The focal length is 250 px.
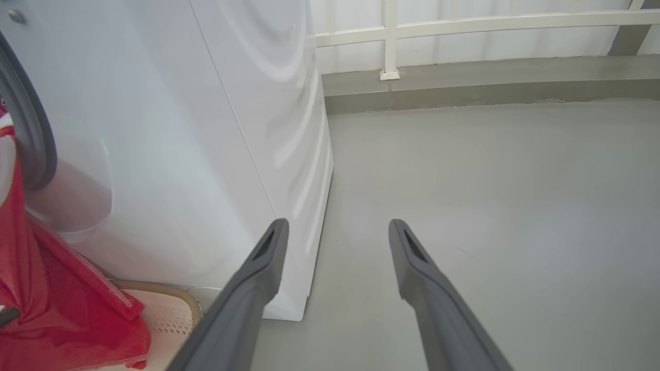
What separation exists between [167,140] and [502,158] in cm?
78.3

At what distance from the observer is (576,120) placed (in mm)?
764

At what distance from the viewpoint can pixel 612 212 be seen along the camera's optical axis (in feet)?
1.676

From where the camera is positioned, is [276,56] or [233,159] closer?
[233,159]

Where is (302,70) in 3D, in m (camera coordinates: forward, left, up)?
(0.438, 0.045, 0.237)

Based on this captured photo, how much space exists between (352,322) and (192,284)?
0.263 metres

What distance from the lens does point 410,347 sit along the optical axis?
0.396 m

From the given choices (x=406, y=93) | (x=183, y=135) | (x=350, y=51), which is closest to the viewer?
(x=183, y=135)

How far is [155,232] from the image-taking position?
270mm

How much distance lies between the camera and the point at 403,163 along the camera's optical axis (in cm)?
72.8

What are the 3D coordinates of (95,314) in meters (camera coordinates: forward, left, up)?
(0.298, 0.282, -0.131)

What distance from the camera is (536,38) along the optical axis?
0.986m

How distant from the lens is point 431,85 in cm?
92.0

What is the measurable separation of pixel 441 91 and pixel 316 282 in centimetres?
81.4

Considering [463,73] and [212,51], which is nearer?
[212,51]

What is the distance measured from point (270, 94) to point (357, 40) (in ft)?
2.754

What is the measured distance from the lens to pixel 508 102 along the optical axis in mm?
888

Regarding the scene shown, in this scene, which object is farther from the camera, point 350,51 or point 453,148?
point 350,51

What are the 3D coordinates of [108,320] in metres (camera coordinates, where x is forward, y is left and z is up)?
(0.308, 0.275, -0.142)

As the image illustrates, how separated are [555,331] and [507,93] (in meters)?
0.817

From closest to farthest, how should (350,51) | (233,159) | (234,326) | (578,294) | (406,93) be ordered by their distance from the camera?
(234,326)
(233,159)
(578,294)
(406,93)
(350,51)

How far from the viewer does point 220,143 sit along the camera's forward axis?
0.201 meters

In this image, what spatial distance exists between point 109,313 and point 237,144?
0.932 feet
